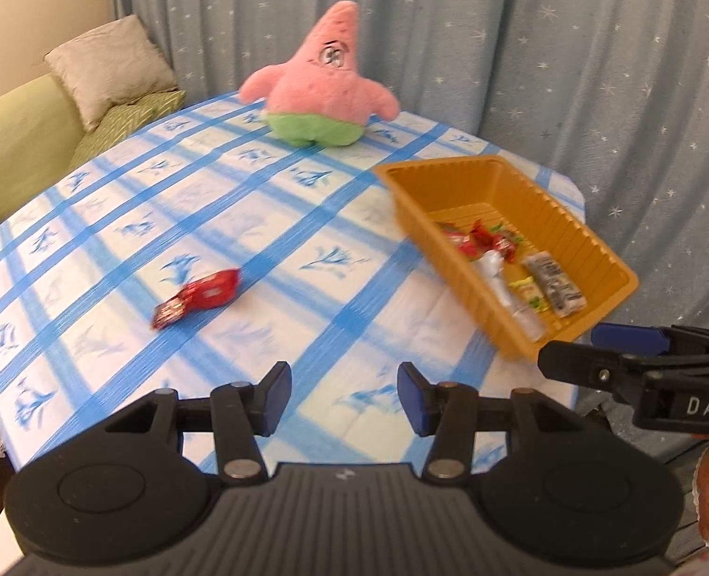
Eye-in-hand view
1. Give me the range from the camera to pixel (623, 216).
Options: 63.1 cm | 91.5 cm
63.1 cm
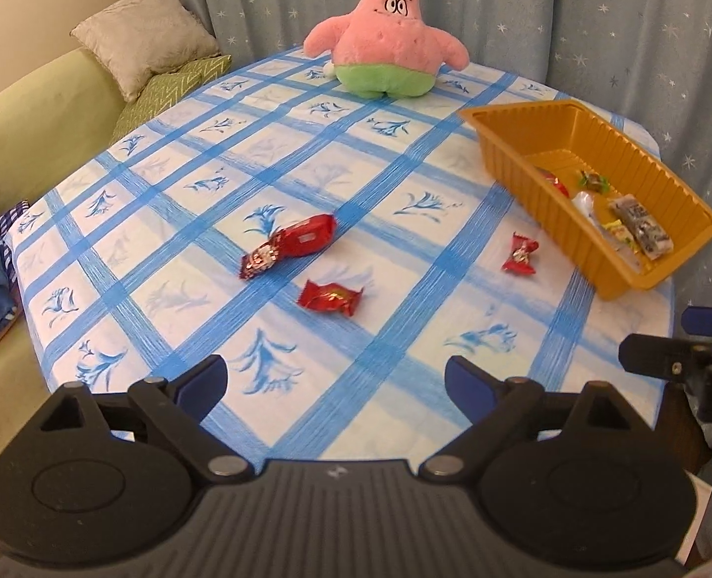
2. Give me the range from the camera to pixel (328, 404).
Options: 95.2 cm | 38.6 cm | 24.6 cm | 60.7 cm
24.6 cm
